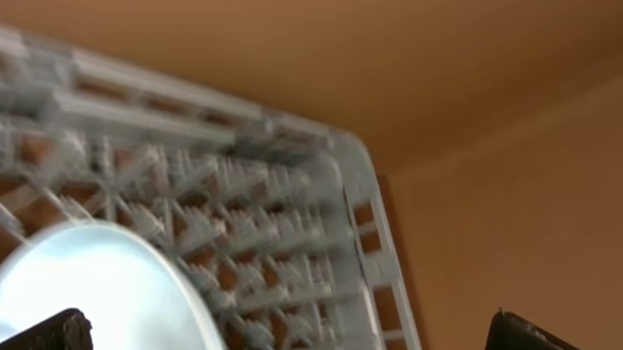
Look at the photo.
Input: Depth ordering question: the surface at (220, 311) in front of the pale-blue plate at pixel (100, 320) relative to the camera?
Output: No.
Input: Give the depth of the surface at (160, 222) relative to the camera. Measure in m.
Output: 0.361 m from the camera.
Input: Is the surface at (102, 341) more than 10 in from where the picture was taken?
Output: No.
